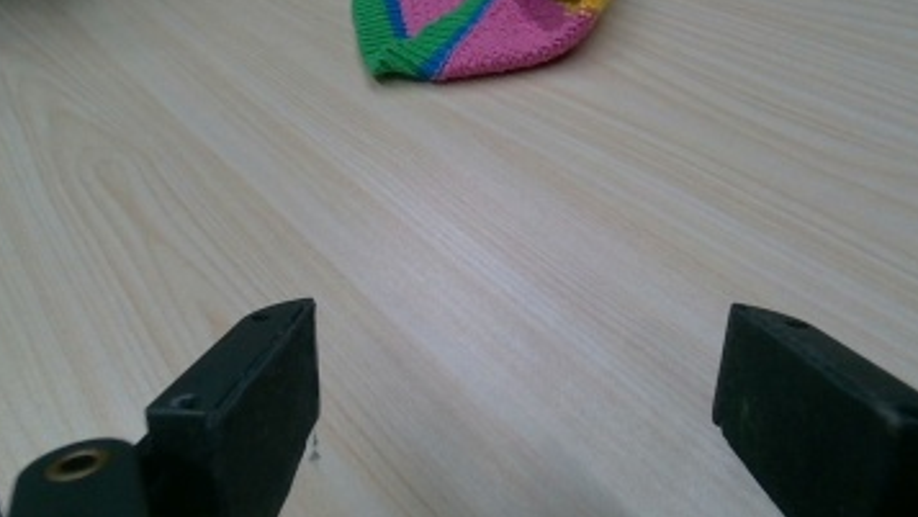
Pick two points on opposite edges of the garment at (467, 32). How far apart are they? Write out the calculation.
Real size ≈ 10.6 cm
Endpoints: (356, 32), (590, 32)
Size in pixels = 590 − 356 = 234 px
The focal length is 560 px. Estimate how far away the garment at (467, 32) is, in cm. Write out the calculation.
Distance from the camera = focal length × real size ÷ size in pixels = 560 × 10.6 ÷ 234 = 25.4 cm
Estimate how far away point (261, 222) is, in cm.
19.6
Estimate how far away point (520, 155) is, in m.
0.20
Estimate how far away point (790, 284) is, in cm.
16.2
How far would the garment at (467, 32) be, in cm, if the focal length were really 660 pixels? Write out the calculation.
Distance from the camera = focal length × real size ÷ size in pixels = 660 × 10.6 ÷ 234 = 29.9 cm
